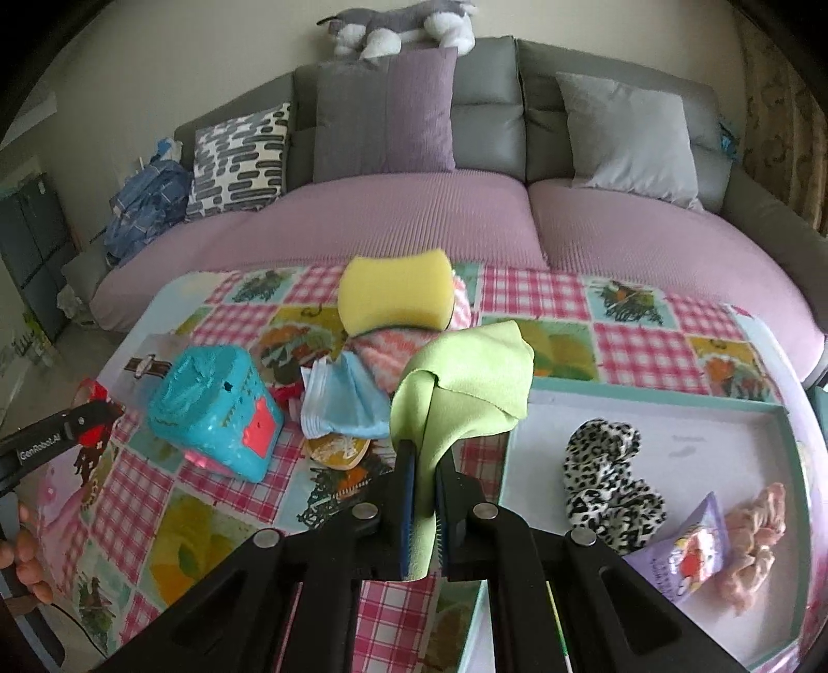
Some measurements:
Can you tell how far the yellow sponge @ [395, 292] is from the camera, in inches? 10.0 inches
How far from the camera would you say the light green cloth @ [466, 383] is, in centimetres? 12.7 centimetres
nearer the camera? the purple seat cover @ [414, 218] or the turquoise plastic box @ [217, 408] the turquoise plastic box
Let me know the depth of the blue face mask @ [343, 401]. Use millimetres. 229 millimetres
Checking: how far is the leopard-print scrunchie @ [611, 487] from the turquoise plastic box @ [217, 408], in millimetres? 247 millimetres
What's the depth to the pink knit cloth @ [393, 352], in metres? 0.272 metres
